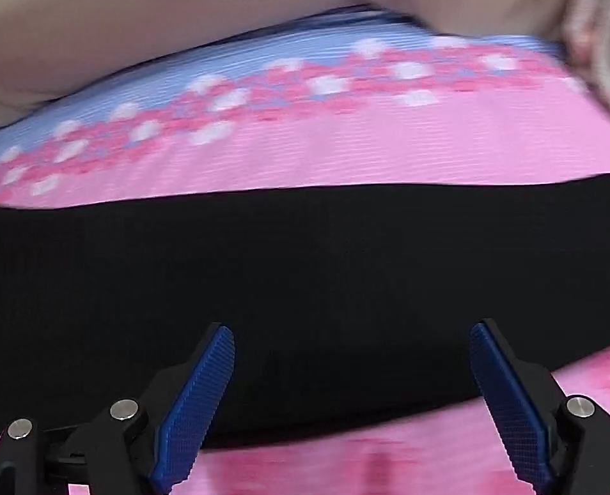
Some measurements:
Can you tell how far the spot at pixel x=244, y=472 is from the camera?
14.3cm.
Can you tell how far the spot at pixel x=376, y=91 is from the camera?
35.6cm.
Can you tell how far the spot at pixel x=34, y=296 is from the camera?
20.2cm.
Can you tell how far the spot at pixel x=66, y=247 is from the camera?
22.5cm.
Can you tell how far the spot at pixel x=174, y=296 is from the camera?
19.8cm.
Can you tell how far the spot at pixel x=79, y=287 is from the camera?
20.5cm.
